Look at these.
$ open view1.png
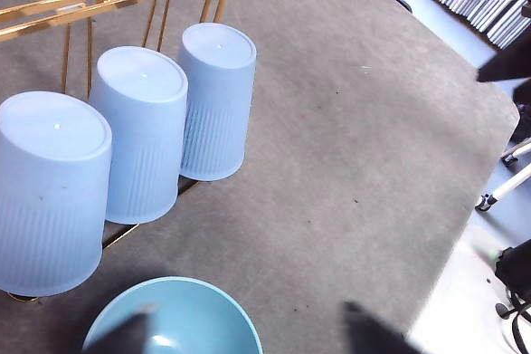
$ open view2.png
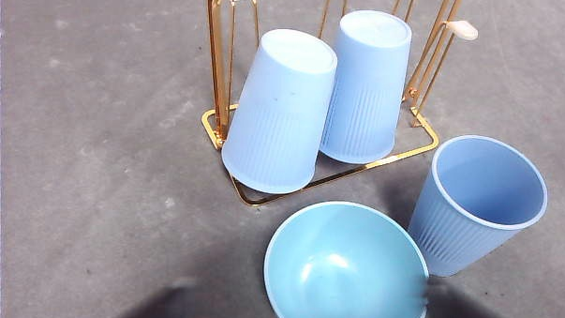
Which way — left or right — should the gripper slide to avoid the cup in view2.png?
left
